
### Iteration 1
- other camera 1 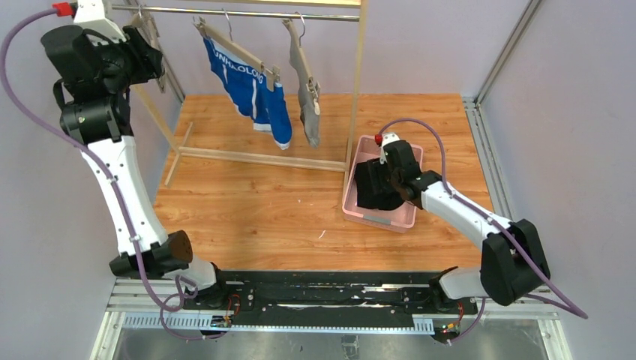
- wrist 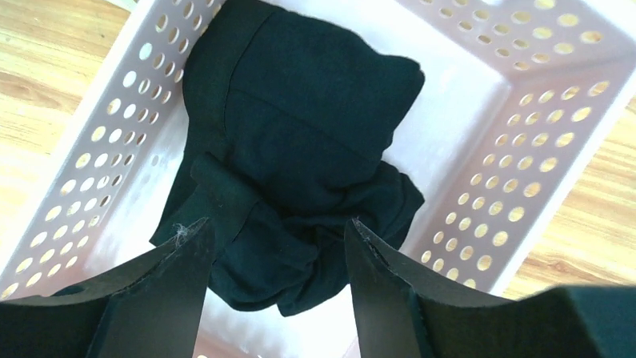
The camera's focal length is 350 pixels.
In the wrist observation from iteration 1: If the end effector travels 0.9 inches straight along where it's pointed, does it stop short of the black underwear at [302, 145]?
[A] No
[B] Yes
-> [B]

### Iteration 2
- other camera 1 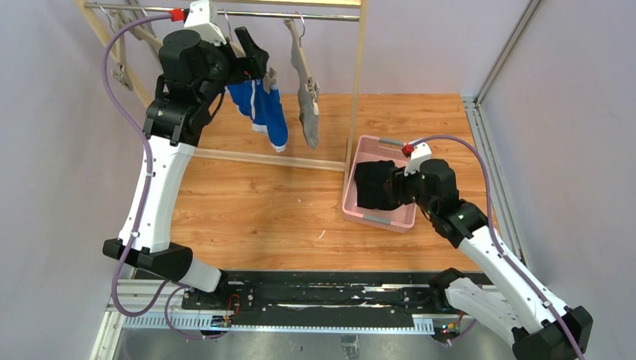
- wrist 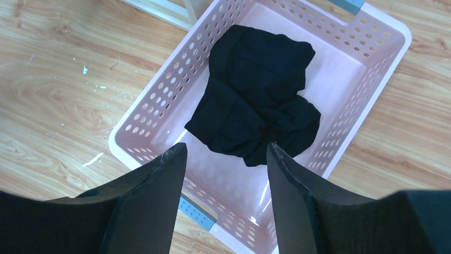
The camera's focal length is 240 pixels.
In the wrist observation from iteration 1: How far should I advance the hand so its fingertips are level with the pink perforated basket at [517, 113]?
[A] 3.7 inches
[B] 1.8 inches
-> [A]
